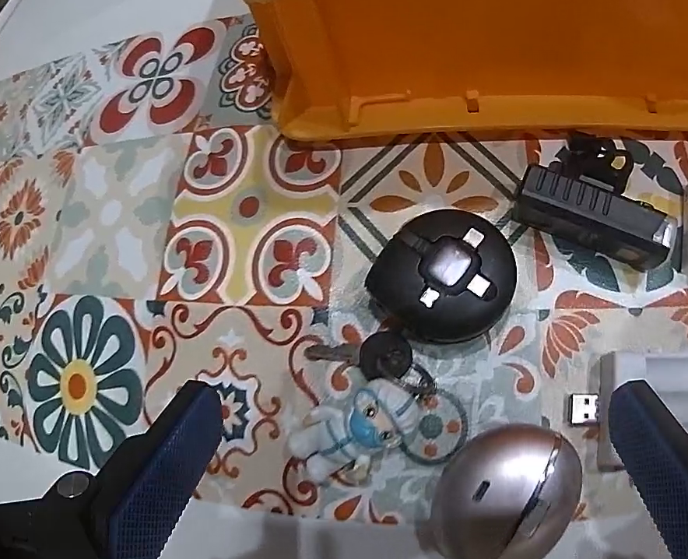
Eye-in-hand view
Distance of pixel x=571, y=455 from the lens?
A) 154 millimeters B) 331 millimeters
A) 154 millimeters
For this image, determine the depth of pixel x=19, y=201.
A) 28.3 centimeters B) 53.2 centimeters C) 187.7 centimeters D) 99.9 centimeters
A) 28.3 centimeters
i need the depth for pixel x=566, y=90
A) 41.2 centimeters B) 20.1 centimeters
B) 20.1 centimeters
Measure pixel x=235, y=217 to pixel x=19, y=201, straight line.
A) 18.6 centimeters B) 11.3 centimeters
A) 18.6 centimeters
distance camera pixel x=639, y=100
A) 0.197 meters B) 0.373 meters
A) 0.197 meters
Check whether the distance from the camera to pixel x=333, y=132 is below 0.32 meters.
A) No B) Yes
B) Yes
